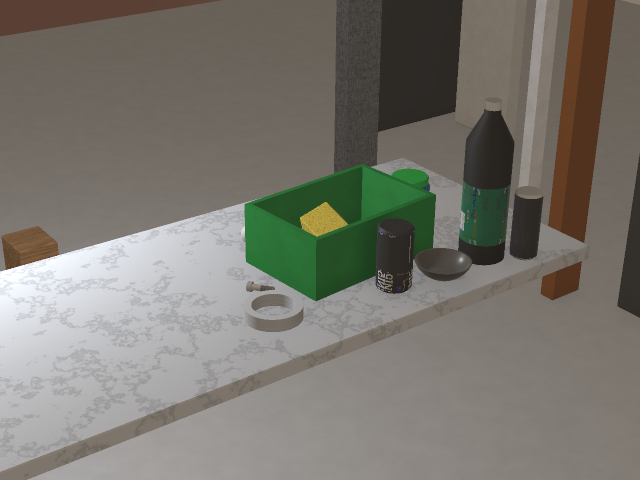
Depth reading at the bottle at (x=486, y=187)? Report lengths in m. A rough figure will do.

Around 2.0 metres.

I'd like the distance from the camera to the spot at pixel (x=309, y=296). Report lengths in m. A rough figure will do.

I'd estimate 1.9 metres.

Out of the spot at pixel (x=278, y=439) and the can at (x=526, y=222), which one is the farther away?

I think the spot at pixel (x=278, y=439).

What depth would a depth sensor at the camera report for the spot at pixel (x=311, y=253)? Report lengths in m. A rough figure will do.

It's 1.9 metres away.

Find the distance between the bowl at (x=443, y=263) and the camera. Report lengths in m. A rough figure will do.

The depth is 2.0 metres.

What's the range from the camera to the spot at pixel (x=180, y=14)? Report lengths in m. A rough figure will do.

It's about 6.6 metres away.

